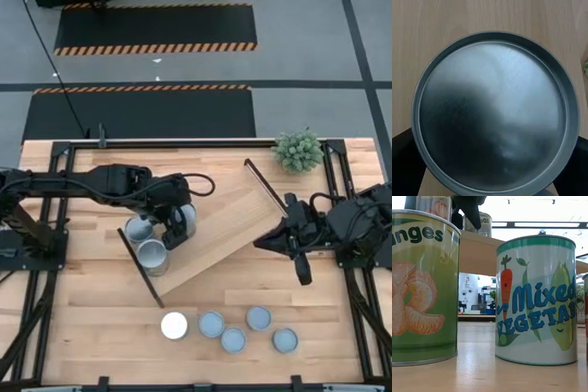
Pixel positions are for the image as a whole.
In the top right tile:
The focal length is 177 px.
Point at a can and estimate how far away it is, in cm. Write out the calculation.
Pixel: (495, 111)
Opposite edges: (412, 113), (578, 113)
Size in the image = 578 - 412 = 166 px
Real size ~ 7.2 cm
Distance from the camera = focal length * real size / size in the image = 177 * 7.2 / 166 = 7.7 cm
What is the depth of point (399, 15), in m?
0.154
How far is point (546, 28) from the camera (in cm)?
18.1
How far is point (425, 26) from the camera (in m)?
0.157
